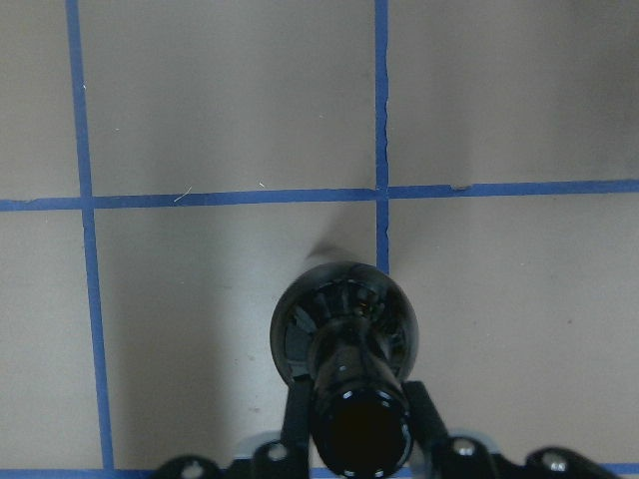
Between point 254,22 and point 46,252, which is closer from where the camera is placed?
point 254,22

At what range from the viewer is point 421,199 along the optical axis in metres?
0.370

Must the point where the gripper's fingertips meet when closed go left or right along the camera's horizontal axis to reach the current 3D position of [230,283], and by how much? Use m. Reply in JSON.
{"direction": "left", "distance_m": 0.090}

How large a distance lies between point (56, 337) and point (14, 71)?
22.2 cm

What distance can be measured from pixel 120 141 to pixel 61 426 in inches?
10.02

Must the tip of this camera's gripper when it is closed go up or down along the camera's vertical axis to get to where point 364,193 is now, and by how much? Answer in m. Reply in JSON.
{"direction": "up", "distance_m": 0.095}

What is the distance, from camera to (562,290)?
375 millimetres

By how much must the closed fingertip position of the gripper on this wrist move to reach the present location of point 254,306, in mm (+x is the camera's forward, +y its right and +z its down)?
(225, -70, -1)

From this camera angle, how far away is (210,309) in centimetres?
38.6

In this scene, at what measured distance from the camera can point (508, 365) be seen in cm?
38.4

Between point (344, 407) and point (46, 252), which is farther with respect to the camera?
point (46, 252)

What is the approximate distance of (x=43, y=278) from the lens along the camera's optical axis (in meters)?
0.387

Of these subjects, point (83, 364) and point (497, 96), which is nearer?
point (497, 96)

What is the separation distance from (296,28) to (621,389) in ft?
1.302

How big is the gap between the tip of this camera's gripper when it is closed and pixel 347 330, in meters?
0.037

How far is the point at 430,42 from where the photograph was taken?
35.6cm

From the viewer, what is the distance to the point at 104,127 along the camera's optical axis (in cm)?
37.1

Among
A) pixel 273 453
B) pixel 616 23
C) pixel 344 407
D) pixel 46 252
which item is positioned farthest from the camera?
pixel 46 252

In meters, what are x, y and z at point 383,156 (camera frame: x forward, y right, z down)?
(0.367, 0.046, -0.064)

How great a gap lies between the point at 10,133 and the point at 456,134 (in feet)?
1.183

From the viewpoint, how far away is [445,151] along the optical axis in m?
0.365

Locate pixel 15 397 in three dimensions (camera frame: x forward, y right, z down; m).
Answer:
(0.401, -0.271, 0.141)

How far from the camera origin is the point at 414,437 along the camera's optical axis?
0.136 meters

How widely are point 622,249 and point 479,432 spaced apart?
0.626ft

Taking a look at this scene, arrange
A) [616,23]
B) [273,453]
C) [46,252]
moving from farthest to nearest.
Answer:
[46,252] > [616,23] > [273,453]

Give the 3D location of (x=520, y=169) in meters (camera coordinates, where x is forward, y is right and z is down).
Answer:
(0.365, 0.154, -0.053)

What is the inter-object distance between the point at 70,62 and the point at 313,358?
32.6 centimetres
